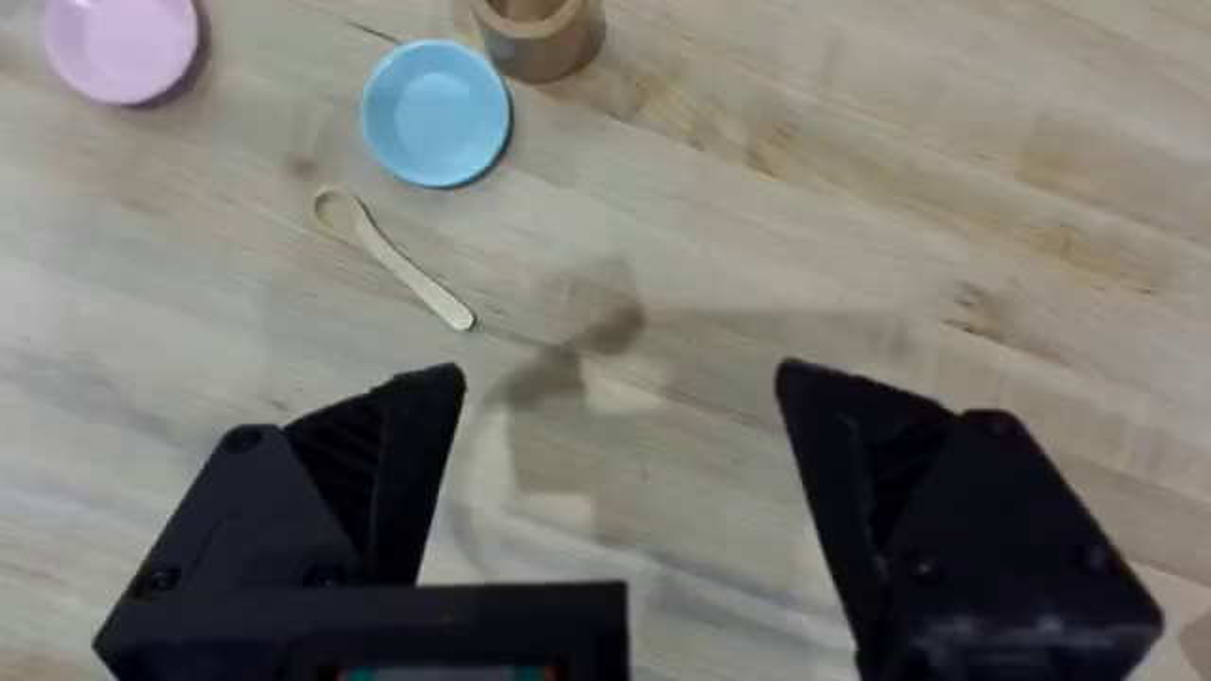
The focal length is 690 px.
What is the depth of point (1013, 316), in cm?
39.5
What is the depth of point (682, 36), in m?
0.39
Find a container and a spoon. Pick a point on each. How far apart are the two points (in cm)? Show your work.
Container: at (540, 29), depth ≈ 32.8 cm
Spoon: at (392, 256), depth ≈ 38.1 cm
Difference in the image plane ≈ 13.4 cm
Depth difference = 38.1 − 32.8 = 5.3 cm
Straight-line distance = √(difference in the image plane² + depth difference²) = √(13.4² + 5.3²) = 14.4 cm
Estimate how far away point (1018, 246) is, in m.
0.40
